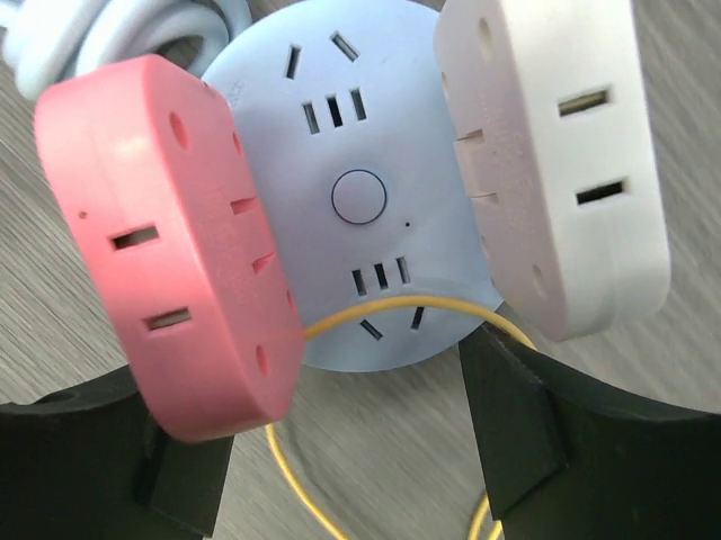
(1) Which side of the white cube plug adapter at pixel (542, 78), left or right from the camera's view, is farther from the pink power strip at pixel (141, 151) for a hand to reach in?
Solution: right
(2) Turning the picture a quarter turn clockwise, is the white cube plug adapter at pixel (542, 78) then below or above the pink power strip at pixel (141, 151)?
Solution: below
